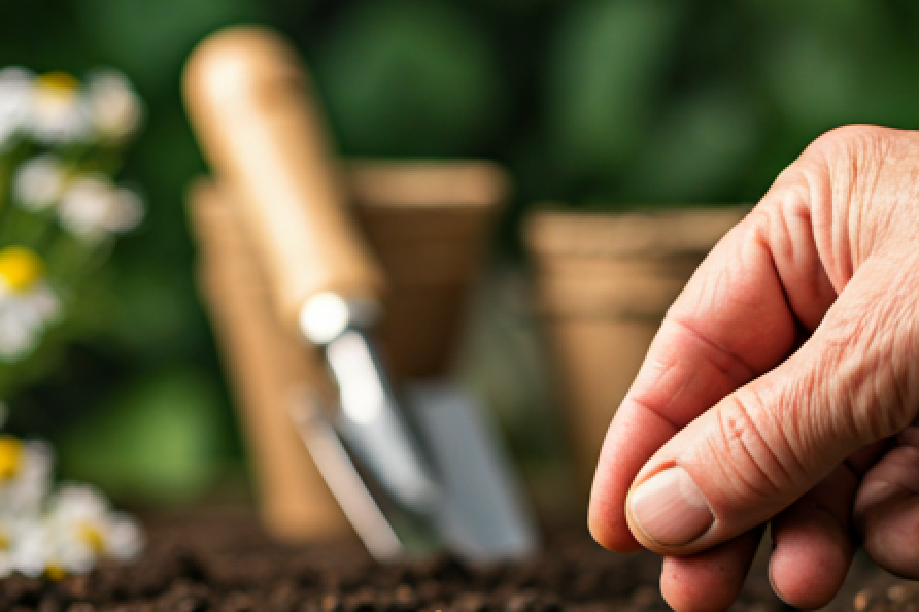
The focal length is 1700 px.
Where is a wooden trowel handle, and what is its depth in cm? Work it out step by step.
Position in the image: (277, 165)
Edges: (219, 31), (332, 291)
Apparent size = sqrt((332 - 219)^2 + (291 - 31)^2) = 283 px
Real size ≈ 11.5 cm
Depth = focal length * real size / apparent size = 1700 * 11.5 / 283 = 69.1 cm
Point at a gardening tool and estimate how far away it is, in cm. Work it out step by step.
Position in the image: (341, 316)
Edges: (213, 36), (472, 559)
Apparent size = sqrt((472 - 213)^2 + (559 - 36)^2) = 584 px
Real size ≈ 22.9 cm
Depth = focal length * real size / apparent size = 1700 * 22.9 / 584 = 66.7 cm
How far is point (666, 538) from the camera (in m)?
0.444
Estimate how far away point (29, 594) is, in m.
0.504
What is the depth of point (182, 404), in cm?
92.8
